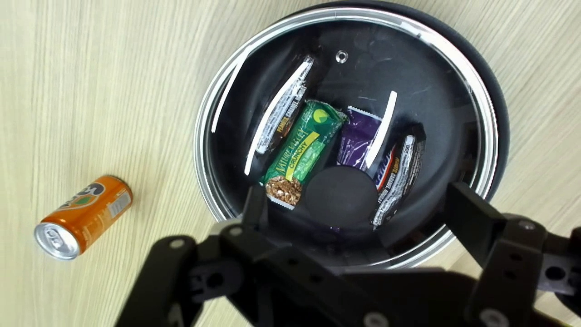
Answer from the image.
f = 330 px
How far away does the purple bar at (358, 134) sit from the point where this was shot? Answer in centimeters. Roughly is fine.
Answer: 33 cm
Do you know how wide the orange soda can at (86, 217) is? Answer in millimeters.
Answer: 56 mm
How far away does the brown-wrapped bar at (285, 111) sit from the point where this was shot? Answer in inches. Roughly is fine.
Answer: 13 in
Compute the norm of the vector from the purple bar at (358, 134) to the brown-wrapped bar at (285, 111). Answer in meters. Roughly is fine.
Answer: 0.08 m
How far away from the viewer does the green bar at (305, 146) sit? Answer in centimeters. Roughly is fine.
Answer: 35 cm
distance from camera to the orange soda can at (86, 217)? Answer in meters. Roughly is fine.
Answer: 0.38 m
